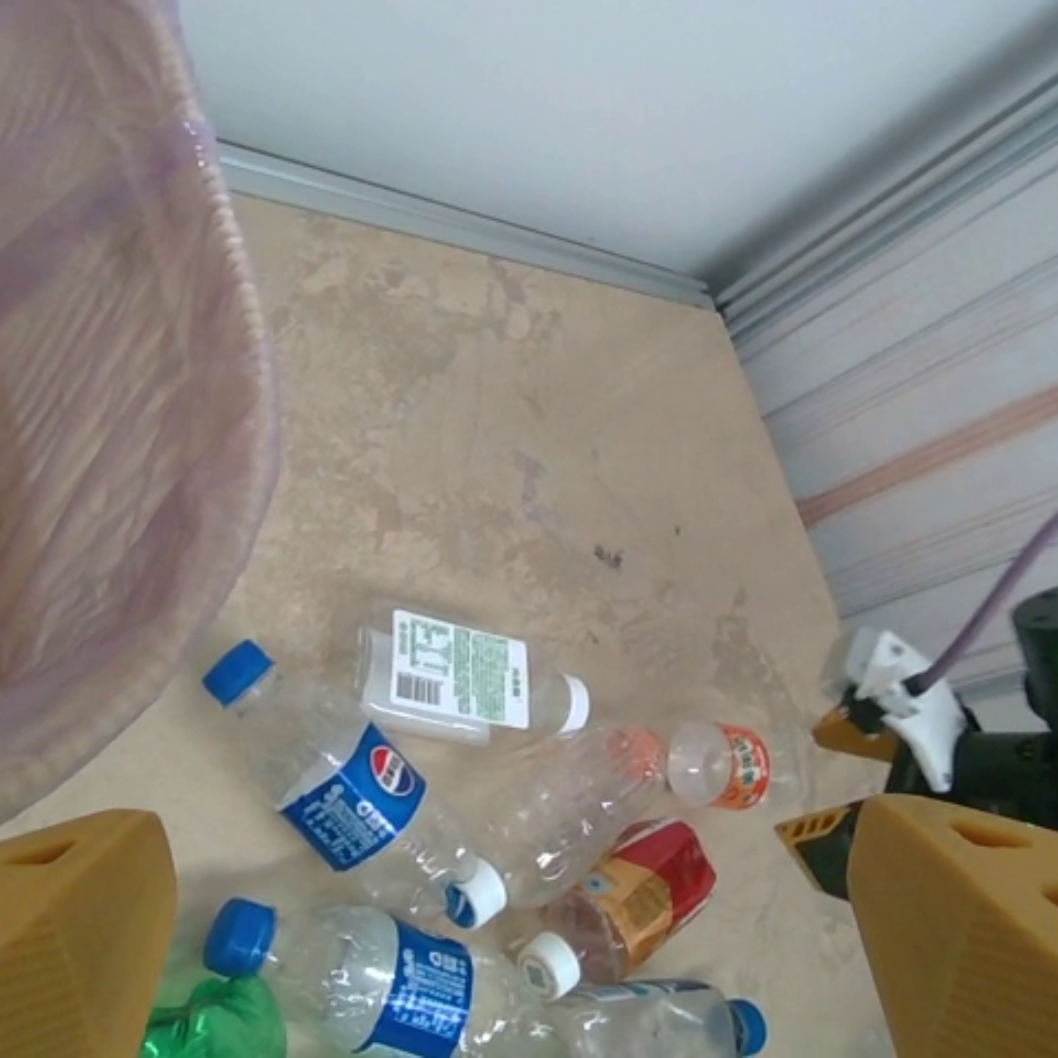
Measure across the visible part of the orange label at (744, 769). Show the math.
Physical size ≈ 5.1 cm
Opposite edges: (741, 808), (747, 731)
Apparent size = sqrt((747 - 741)^2 + (808 - 731)^2) = 77 px
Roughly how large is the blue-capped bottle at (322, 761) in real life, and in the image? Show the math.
Physical size ≈ 15.8 cm
Opposite edges: (228, 652), (444, 902)
Apparent size = sqrt((444 - 228)^2 + (902 - 652)^2) = 330 px
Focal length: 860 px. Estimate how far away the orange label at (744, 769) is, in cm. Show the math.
Depth = focal length * physical size / apparent size = 860 * 5.1 / 77 = 57.0 cm
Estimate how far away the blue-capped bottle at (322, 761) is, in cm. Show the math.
Depth = focal length * physical size / apparent size = 860 * 15.8 / 330 = 41.2 cm
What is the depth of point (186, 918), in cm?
37.5
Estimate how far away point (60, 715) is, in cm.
10.2
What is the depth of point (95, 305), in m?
0.18
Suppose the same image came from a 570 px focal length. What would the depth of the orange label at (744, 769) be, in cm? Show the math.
Depth = focal length * physical size / apparent size = 570 * 5.1 / 77 = 37.8 cm
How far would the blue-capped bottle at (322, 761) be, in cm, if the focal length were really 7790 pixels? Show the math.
Depth = focal length * physical size / apparent size = 7790 * 15.8 / 330 = 373.0 cm
